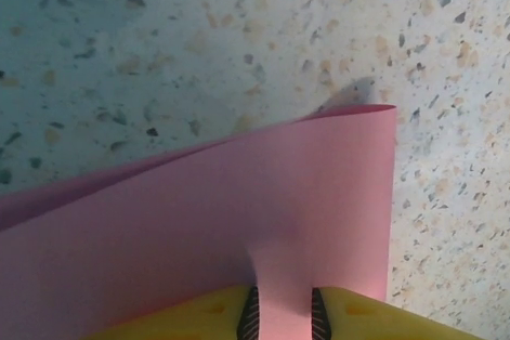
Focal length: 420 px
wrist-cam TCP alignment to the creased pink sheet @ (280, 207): 0.1 centimetres to the left; 2.5 centimetres up.
